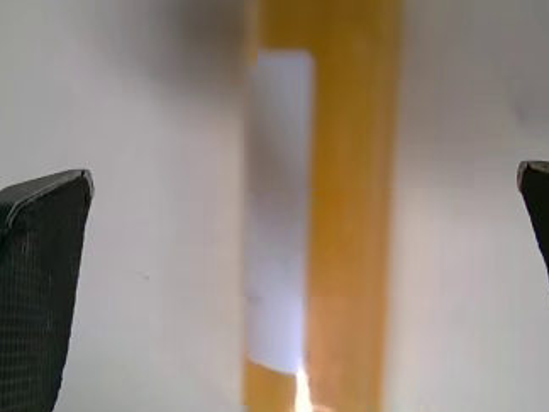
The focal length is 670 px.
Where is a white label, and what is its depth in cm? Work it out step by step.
Location: (282, 75)
Endpoints: (273, 368), (281, 51)
Size in the image = sqrt((281 - 273)**2 + (368 - 51)**2) = 317 px
True size ~ 6.0 cm
Distance = focal length * true size / size in the image = 670 * 6.0 / 317 = 12.7 cm
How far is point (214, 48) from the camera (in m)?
0.14
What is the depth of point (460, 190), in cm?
13.6
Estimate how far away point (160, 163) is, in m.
0.15
